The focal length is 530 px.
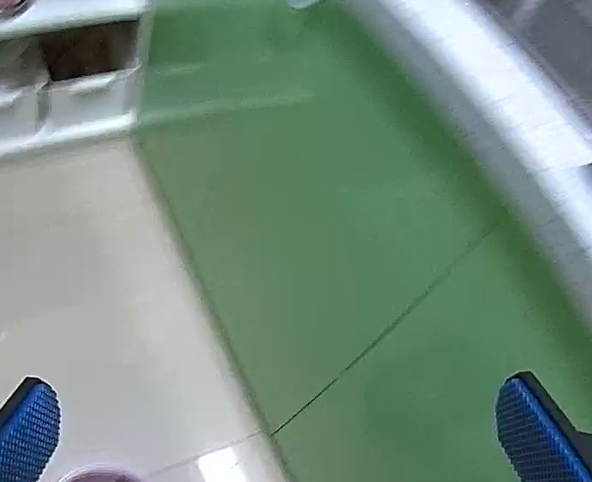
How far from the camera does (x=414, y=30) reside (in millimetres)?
384

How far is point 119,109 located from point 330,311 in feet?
2.64

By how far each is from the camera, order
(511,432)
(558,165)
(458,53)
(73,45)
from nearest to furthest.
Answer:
(511,432) < (558,165) < (458,53) < (73,45)

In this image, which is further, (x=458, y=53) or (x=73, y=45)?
(x=73, y=45)

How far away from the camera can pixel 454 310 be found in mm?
444

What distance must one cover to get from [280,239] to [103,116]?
0.69 meters

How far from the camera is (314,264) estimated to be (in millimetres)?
644

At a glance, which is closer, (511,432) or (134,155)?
(511,432)

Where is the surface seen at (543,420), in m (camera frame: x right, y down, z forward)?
(0.047, 0.034, 0.089)

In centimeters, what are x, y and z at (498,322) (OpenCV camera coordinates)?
(16.3, 6.5, 40.0)

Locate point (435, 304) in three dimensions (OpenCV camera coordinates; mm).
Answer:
(126, 57, 466)

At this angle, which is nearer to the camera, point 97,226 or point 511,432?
point 511,432

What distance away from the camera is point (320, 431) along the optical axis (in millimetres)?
751

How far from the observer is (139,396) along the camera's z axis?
92.7 centimetres

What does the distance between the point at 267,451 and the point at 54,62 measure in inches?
37.67

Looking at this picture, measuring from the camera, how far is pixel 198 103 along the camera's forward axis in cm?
83.7

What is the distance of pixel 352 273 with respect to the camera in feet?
1.88

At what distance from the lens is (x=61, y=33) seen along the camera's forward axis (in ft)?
3.63

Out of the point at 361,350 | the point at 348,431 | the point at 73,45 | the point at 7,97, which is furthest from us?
the point at 73,45

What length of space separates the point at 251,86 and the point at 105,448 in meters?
0.67

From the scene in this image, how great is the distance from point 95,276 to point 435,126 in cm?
83.3

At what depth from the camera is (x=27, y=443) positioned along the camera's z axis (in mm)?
92

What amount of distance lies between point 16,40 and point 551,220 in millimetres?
1168
